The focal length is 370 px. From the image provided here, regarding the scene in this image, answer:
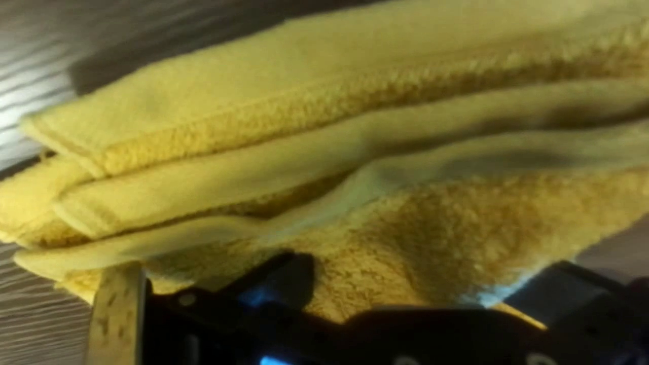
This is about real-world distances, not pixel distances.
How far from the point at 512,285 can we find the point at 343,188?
0.07 metres

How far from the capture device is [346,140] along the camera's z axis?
10.7 centimetres

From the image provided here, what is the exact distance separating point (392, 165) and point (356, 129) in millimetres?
16

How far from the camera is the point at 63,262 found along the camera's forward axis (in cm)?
11.8

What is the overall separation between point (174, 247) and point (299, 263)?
0.136 ft

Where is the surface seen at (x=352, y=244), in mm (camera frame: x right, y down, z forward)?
(10, 21, 132)

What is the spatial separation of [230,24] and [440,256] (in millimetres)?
98

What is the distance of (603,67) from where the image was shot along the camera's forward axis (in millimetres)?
104

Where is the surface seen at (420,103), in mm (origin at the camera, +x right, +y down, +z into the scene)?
(27, -23, 106)

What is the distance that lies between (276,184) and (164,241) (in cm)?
4.1

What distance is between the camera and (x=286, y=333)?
8.3 cm

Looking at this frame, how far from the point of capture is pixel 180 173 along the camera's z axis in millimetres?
109

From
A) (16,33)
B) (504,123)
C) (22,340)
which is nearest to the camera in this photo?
(16,33)

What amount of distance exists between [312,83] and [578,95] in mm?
76

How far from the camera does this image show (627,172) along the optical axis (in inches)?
4.64

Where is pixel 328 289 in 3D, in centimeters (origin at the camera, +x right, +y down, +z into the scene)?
(0.1, 3.9, 13.9)

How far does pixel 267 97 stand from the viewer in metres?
0.10

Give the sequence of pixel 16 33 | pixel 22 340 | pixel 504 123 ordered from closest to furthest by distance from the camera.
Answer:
1. pixel 16 33
2. pixel 504 123
3. pixel 22 340

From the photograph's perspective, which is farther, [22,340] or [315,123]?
[22,340]

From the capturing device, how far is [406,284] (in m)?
0.14

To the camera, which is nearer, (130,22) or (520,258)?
(130,22)

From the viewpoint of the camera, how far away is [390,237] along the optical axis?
130 millimetres

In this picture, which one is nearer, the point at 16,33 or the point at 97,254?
the point at 16,33
